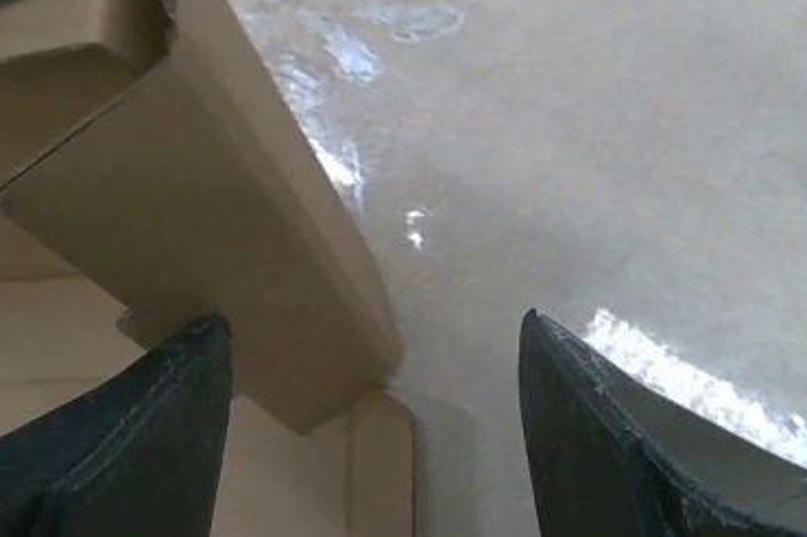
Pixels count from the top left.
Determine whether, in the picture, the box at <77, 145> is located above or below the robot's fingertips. above
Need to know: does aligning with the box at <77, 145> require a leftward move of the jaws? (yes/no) yes
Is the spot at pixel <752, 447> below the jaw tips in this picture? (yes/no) yes
